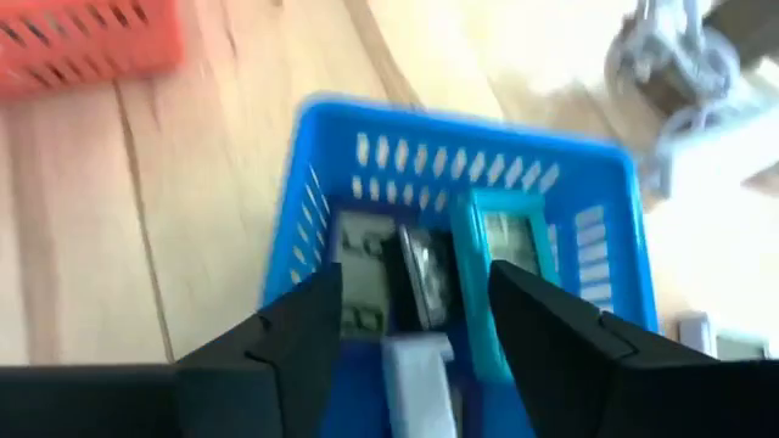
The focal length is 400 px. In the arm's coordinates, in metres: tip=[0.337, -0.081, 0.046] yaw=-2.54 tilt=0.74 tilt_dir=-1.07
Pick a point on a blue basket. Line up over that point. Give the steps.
Blue basket: at (385, 158)
Spot straight below the gripper: (408, 302)
Offset right in the image ≈ -0.010 m
Offset up in the image ≈ 0.049 m
Image right, in the arm's axes = (cos(yaw), sin(yaw)) = (cos(-2.54), sin(-2.54)) = (-0.824, -0.566)
Image up, in the arm's axes = (-sin(yaw), cos(yaw)) = (0.566, -0.824)
Move = offset right × image right + offset up × image up = -0.010 × (-0.824, -0.566) + 0.049 × (0.566, -0.824) = (0.036, -0.035) m
Goal = tip + move = (0.337, -0.081) + (0.036, -0.035) = (0.373, -0.116) m
Distance to move = √(0.036² + (-0.035)²) = 0.050 m
Lined up to begin with (within 0.02 m)? 0.050 ≥ 0.02, so no
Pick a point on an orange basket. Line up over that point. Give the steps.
Orange basket: at (74, 41)
Spot straight below the gripper: (408, 302)
Offset right in the image ≈ -0.132 m
Offset up in the image ≈ 0.098 m
Image right, in the arm's axes = (cos(yaw), sin(yaw)) = (cos(-2.54), sin(-2.54)) = (-0.824, -0.566)
Image up, in the arm's axes = (-sin(yaw), cos(yaw)) = (0.566, -0.824)
Move = offset right × image right + offset up × image up = -0.132 × (-0.824, -0.566) + 0.098 × (0.566, -0.824) = (0.164, -0.006) m
Goal = tip + move = (0.337, -0.081) + (0.164, -0.006) = (0.501, -0.087) m
Distance to move = √(0.164² + (-0.006)²) = 0.164 m
Lined up to begin with (within 0.02 m)? 0.164 ≥ 0.02, so no
